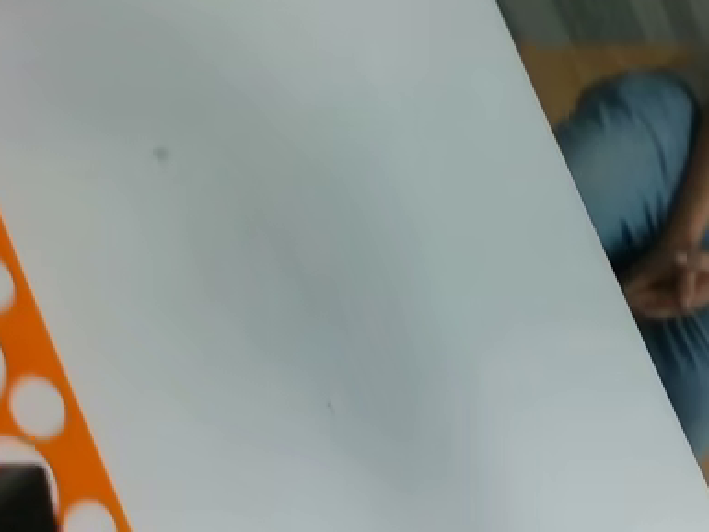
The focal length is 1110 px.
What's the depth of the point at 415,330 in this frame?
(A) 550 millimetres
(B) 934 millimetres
(A) 550 millimetres
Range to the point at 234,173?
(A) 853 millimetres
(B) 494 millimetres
(B) 494 millimetres
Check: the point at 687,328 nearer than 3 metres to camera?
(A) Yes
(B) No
(A) Yes
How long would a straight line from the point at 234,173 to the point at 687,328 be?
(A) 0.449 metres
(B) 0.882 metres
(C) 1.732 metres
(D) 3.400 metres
(B) 0.882 metres
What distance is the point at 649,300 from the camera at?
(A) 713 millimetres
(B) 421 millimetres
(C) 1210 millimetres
(C) 1210 millimetres
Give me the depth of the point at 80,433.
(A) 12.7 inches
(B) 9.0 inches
(A) 12.7 inches
